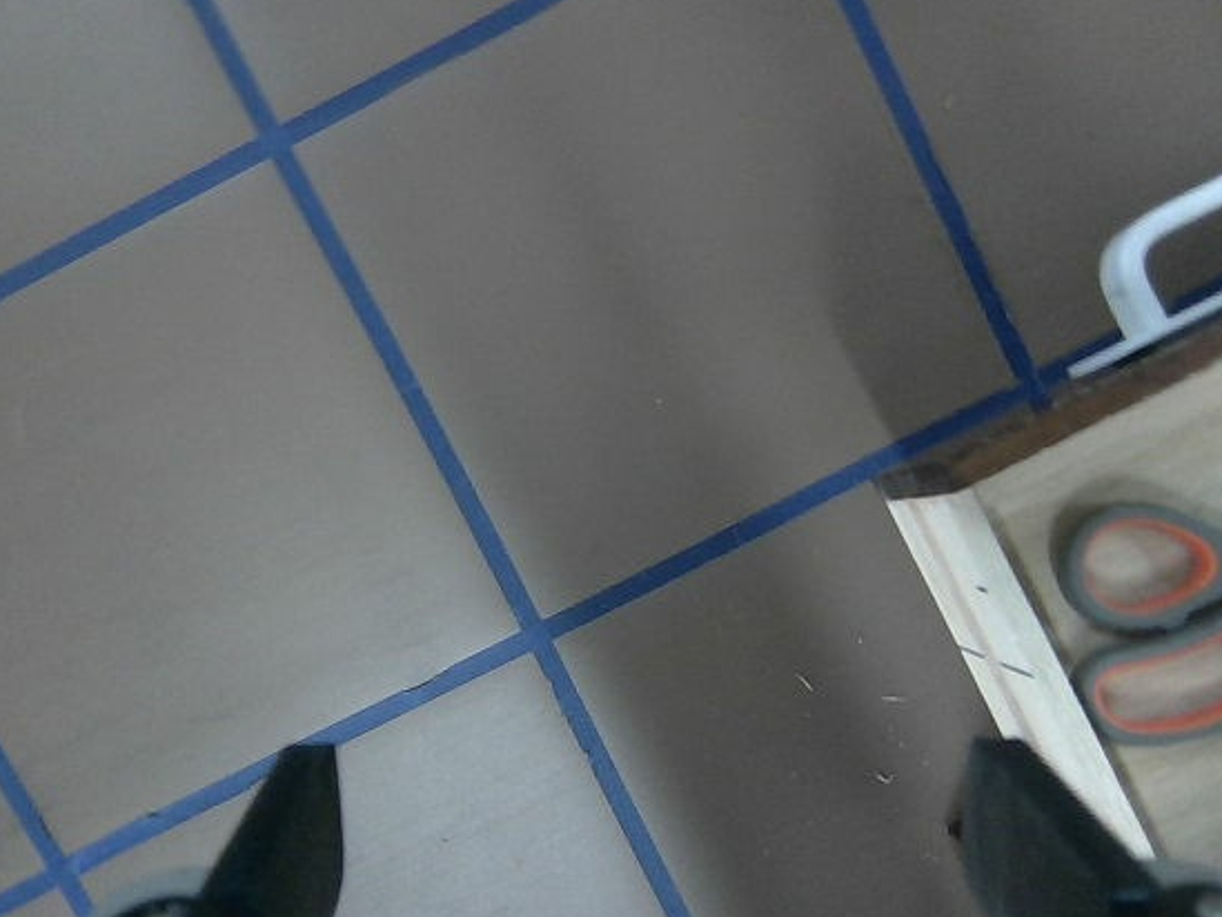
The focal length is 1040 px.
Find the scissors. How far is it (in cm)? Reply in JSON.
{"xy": [1142, 568], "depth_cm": 31.0}
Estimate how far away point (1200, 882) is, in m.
0.10
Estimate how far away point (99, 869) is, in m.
0.45
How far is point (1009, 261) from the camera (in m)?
0.42
